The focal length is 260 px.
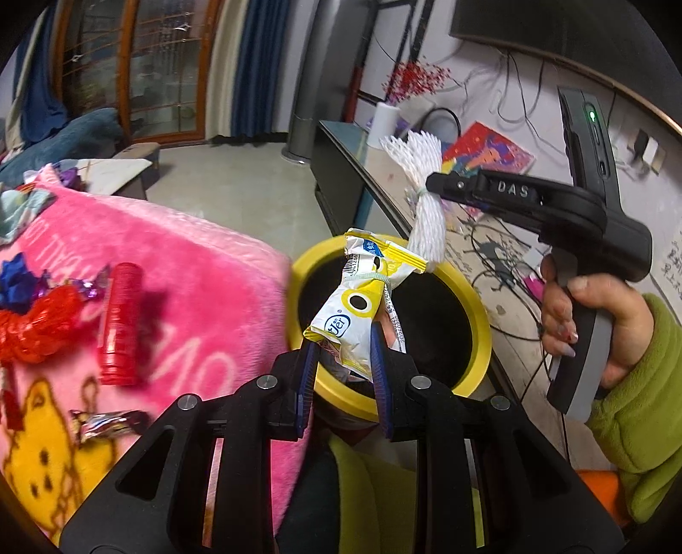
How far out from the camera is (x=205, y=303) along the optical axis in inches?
7.80

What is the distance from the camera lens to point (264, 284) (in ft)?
0.752

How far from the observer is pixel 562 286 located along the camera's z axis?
124mm

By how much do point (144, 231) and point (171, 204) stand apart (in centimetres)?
119.0

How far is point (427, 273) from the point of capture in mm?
394

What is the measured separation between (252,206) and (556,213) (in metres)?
1.342

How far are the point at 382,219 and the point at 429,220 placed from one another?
54.4 centimetres

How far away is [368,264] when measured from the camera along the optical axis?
15.4 centimetres

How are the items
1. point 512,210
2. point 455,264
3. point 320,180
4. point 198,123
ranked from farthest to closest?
1. point 198,123
2. point 320,180
3. point 455,264
4. point 512,210

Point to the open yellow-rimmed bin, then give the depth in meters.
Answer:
(478, 307), 0.329 meters

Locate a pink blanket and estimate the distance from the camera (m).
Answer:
(179,264), 0.220 m

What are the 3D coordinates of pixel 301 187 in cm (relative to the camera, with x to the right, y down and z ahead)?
(-23.4, -50.3, 150.9)

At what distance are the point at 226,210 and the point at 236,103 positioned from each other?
0.960 m

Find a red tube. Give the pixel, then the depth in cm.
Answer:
(119, 324), 13.1 cm

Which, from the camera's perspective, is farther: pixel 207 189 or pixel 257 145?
pixel 257 145

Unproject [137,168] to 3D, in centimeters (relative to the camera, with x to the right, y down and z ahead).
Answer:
(-65.7, -33.2, 61.3)

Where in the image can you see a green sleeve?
(631, 384)

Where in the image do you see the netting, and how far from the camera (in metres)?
(422, 188), 0.213 metres

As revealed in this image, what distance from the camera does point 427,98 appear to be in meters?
0.954

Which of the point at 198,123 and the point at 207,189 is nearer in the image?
the point at 207,189

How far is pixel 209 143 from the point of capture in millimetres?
1770

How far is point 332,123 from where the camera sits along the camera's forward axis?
3.861ft
